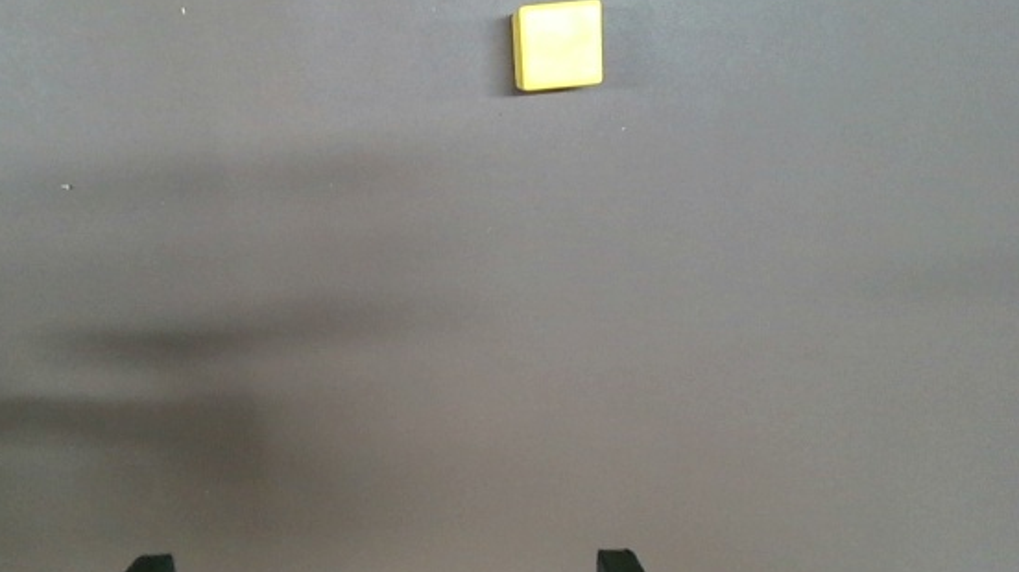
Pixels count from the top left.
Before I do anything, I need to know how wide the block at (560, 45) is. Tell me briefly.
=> 5.7 centimeters
